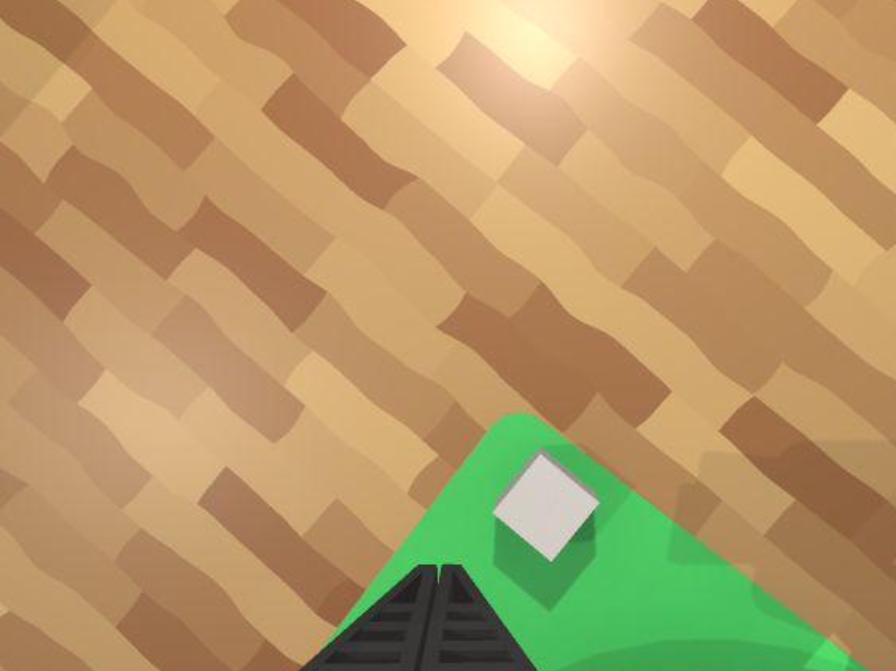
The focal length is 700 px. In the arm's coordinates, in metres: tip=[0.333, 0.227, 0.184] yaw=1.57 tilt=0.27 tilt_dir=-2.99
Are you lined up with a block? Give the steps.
Block: at (545, 503)
Where the gripper would land: (486, 487)
Error right in the picture: about 0.018 m
Error up in the picture: about -0.001 m
Picture right, in the arm's axes = (cos(yaw), sin(yaw)) = (cos(1.57), sin(1.57)) = (0.001, 1.000)
Picture up, in the arm's axes = (-sin(yaw), cos(yaw)) = (-1.000, 0.001)
Move = error right * picture right + error up * picture up = 0.018 * (0.001, 1.000) + (-0.001) * (-1.000, 0.001) = (0.001, 0.018) m
Target = tip + move = (0.333, 0.227) + (0.001, 0.018) = (0.334, 0.245) m
Length of the move = sqrt(0.001^2 + 0.018^2) = 0.018 m
Lined up (within 0.02 m)? 0.018 < 0.02, so yes
